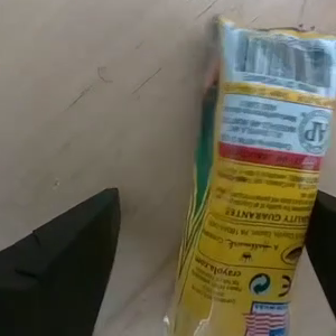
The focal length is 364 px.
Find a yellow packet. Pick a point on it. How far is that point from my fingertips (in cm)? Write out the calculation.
Where the fingertips would meet: pixel (212, 201), depth ~ 11.0 cm
Yellow packet: pixel (259, 191), depth ~ 8.6 cm
Forward = object depth - fingertip depth = 8.6 - 11.0 = -2.4 cm
Right of the fingertips ~ 0.9 cm
Down from the fingertips ~ -0.7 cm
Total distance = sqrt(forward**2 + right**2 + down**2) = sqrt((-2.4)**2 + 0.9**2 + (-0.7)**2) = 2.7 cm
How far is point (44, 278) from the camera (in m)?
0.059
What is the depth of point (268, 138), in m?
0.084
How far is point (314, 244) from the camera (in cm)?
9.6
